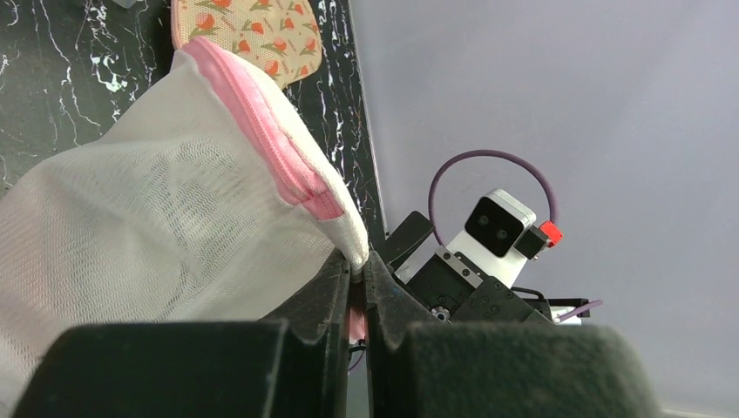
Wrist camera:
the surface at [728, 185] distance from the surface at [660, 98] (mm):
166
nearer the camera, the surface at [464, 173] or the surface at [660, 98]:
surface at [660, 98]
the surface at [379, 93] depth estimate (mm):
897
viewer distance to the surface at [618, 182] (mm):
646
the surface at [702, 248]/the surface at [118, 97] farther from lens:
surface at [702, 248]
depth reading for the surface at [728, 185] (mm):
567
true distance the surface at [379, 93] to the surface at [618, 182] (mm):
528
